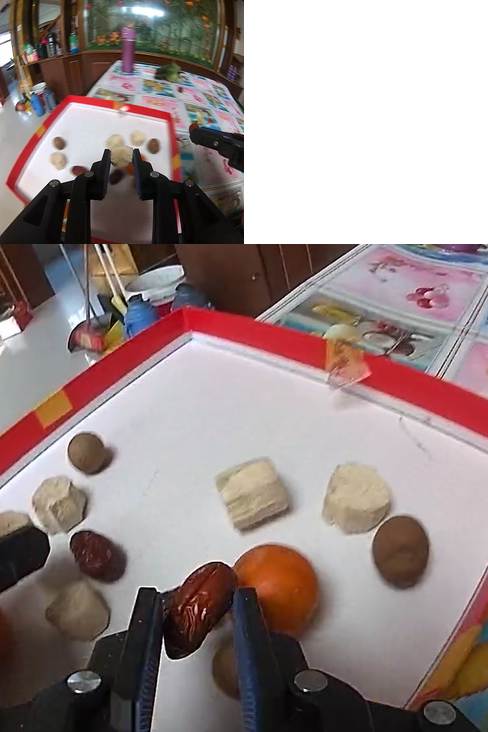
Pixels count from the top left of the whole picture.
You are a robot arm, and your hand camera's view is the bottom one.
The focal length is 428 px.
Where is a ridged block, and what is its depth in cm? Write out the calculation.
Location: (253, 496)
Edge pixels: (224, 506), (282, 479)
Apparent size = √((282 - 224)² + (506 - 479)²) = 64 px
Real size ≈ 2.6 cm
Depth = focal length · real size / apparent size = 428 · 2.6 / 64 = 17.4 cm
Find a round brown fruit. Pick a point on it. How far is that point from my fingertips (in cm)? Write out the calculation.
Where the fingertips would meet: pixel (199, 606), depth ≈ 12.9 cm
Round brown fruit: pixel (88, 453), depth ≈ 23.1 cm
Ahead = object depth - fingertip depth = 23.1 - 12.9 = 10.2 cm
Right of the fingertips ≈ -6.1 cm
Down from the fingertips ≈ -5.6 cm
Distance = √(ahead² + right² + down²) = √(10.2² + (-6.1)² + (-5.6)²) = 13.1 cm
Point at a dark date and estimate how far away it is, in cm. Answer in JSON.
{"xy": [98, 556], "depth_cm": 18.1}
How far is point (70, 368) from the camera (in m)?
2.131
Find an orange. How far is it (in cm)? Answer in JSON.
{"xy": [282, 588], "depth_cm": 13.2}
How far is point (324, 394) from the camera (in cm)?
23.8
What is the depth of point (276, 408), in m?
0.240
